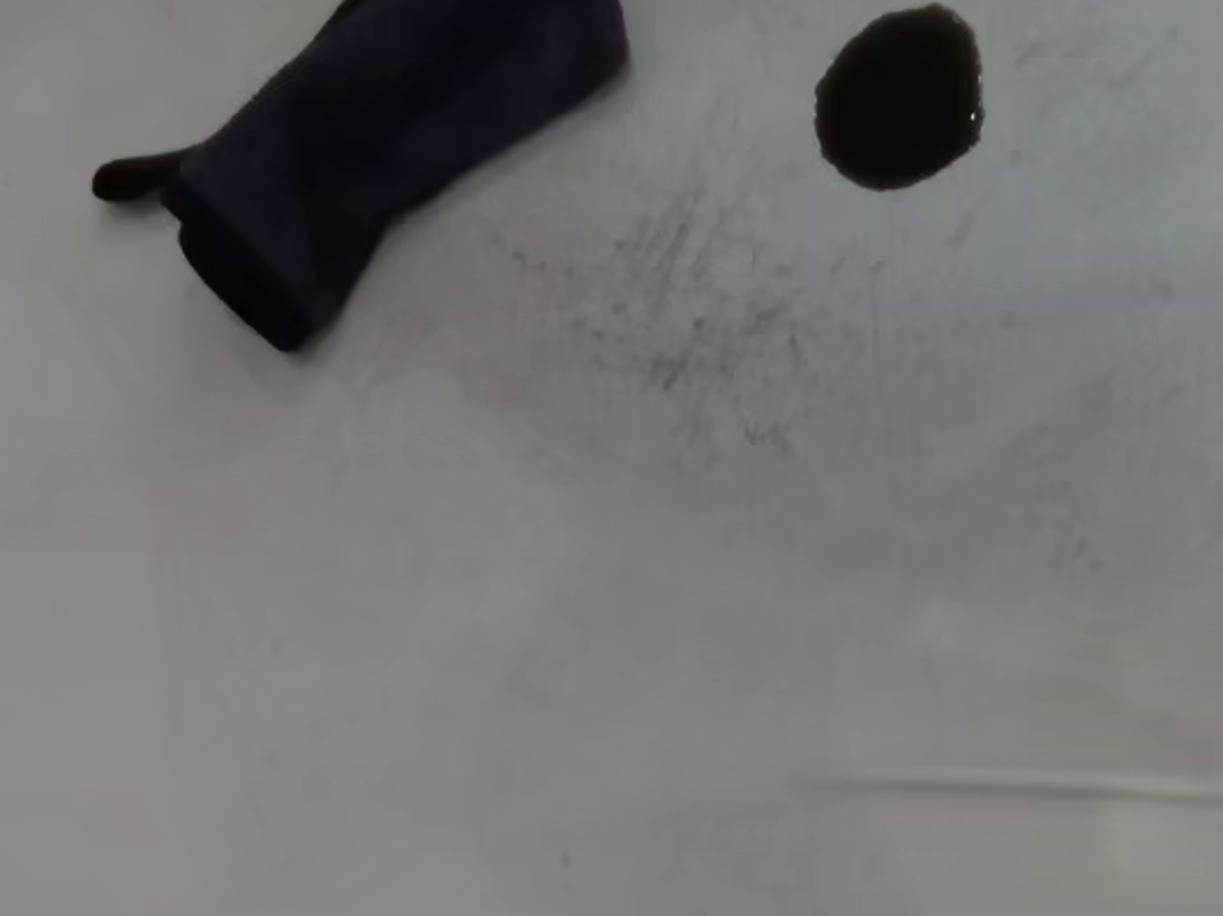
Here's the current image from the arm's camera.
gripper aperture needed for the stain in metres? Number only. 0.034
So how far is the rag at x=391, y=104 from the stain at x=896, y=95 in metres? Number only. 0.117
